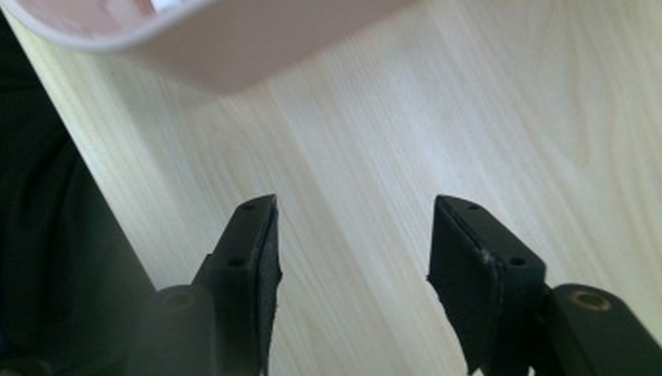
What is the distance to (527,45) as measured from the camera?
223 millimetres

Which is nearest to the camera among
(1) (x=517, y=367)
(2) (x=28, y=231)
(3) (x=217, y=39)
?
(1) (x=517, y=367)

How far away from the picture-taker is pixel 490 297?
0.242ft

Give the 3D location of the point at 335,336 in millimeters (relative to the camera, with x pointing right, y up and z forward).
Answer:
(3, -85, 238)

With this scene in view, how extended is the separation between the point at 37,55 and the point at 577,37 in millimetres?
283

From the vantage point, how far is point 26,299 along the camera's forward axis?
278 mm

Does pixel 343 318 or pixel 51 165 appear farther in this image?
pixel 51 165

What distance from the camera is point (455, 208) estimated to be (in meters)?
0.10

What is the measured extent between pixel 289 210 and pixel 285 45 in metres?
0.09

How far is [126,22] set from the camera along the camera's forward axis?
209mm

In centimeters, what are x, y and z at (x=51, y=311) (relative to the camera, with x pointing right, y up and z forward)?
(-19.5, -8.6, 28.3)

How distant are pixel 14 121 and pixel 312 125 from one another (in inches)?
8.46

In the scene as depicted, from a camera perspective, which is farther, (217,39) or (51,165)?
(51,165)

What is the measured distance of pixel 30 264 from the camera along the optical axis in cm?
27.4

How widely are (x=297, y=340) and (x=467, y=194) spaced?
0.411 ft

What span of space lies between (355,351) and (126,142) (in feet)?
0.57

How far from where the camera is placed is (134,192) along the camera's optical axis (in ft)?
0.74

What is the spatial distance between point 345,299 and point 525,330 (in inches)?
6.65

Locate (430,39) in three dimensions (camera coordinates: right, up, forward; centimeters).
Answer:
(5.2, 7.7, 22.3)

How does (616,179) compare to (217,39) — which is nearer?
(217,39)

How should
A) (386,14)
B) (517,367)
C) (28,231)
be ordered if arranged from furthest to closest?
1. (28,231)
2. (386,14)
3. (517,367)

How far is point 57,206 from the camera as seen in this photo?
276mm

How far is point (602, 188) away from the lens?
0.752ft
